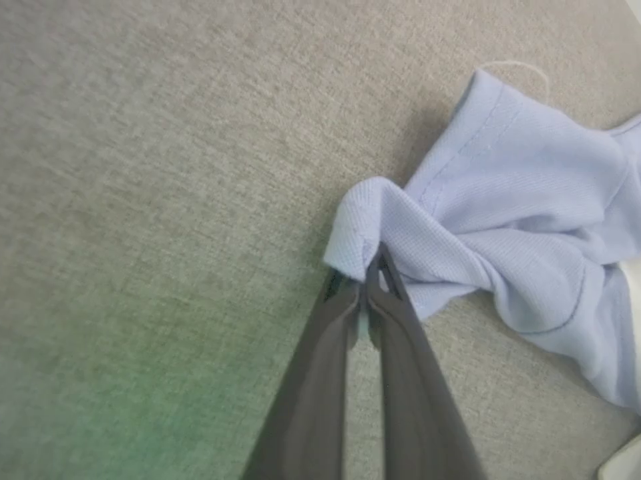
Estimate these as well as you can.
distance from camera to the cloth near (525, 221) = 113mm
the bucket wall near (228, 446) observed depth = not in this picture
